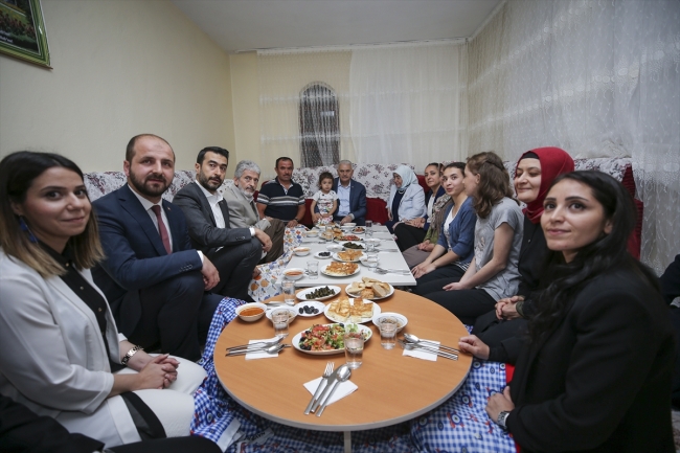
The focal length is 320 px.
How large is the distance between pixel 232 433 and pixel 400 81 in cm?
549

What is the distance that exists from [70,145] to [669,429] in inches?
141

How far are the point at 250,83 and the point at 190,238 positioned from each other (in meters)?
4.10

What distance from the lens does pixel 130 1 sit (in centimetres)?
310

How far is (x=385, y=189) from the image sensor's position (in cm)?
547

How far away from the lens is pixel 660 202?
1945mm

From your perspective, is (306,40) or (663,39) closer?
(663,39)

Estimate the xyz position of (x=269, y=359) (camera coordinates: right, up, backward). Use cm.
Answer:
(-26, -49, -118)

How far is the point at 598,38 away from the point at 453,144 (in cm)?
314

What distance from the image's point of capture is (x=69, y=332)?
3.32 ft

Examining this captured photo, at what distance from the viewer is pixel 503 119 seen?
3986 mm

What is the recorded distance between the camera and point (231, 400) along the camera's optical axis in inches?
51.4

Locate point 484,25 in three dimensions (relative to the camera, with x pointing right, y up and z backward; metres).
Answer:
(2.02, 2.79, -4.49)

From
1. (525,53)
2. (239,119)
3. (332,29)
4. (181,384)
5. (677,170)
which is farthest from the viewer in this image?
(239,119)

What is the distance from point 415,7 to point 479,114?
5.74 feet

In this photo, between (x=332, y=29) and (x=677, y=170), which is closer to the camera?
(x=677, y=170)

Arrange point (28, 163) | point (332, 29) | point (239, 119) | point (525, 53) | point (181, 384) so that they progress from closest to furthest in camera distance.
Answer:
point (28, 163)
point (181, 384)
point (525, 53)
point (332, 29)
point (239, 119)

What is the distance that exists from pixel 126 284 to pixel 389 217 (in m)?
3.96

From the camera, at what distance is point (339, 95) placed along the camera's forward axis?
5.57 metres

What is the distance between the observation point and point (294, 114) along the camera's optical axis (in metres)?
5.65

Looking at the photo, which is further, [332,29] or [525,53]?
[332,29]

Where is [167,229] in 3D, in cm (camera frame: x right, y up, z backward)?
(-108, -2, -204)

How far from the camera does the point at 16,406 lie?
812 millimetres
